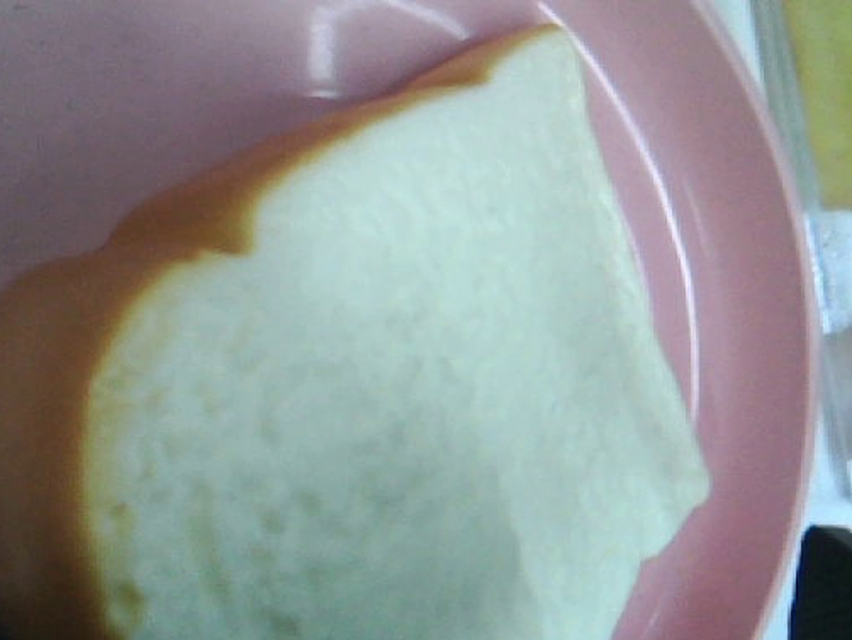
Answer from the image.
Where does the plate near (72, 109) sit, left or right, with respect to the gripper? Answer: left
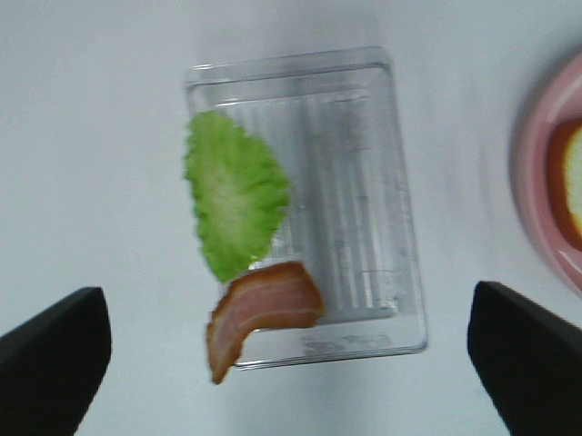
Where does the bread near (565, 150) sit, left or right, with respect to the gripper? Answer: right
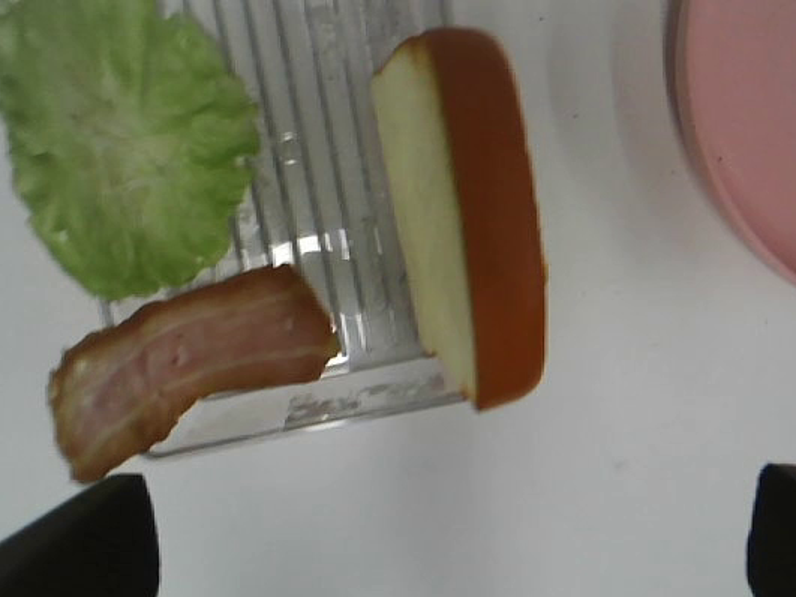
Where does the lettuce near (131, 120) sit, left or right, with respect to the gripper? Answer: left
